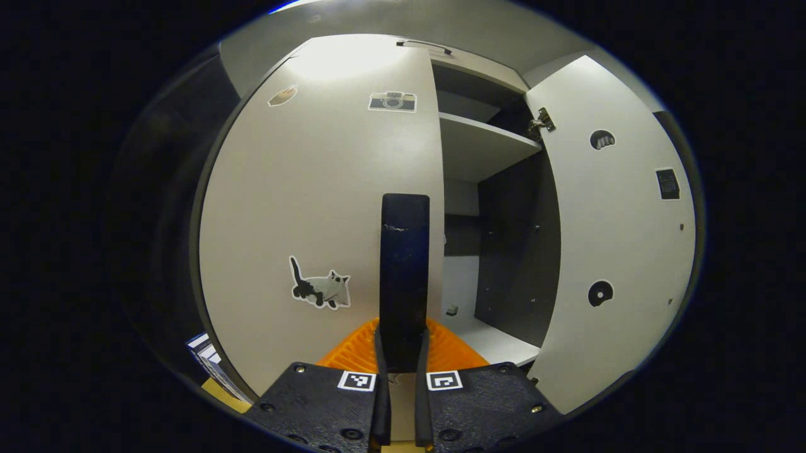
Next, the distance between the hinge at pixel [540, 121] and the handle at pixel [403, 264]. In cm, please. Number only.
37.6
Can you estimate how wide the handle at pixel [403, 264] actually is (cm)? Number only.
3.2
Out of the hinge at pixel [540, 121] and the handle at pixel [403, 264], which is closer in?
handle
